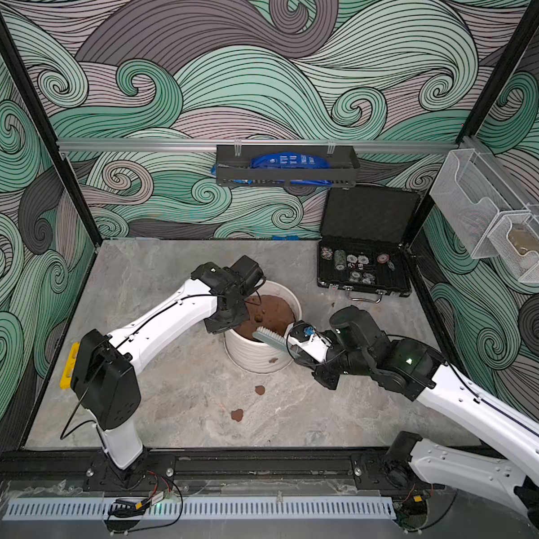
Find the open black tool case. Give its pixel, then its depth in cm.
(362, 254), 117.7 cm
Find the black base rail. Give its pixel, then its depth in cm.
(311, 470), 75.9 cm
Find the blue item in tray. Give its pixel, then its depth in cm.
(299, 160), 94.0 cm
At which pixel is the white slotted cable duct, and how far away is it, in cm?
(14, 507), 70.6 cm
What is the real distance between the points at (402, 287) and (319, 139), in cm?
54.2
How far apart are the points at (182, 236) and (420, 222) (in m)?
0.879
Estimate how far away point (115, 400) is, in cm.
44.1
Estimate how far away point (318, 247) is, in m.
1.186
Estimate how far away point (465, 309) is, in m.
0.977
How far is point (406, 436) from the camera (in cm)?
67.0
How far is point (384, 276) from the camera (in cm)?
110.3
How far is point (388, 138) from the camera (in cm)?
97.0
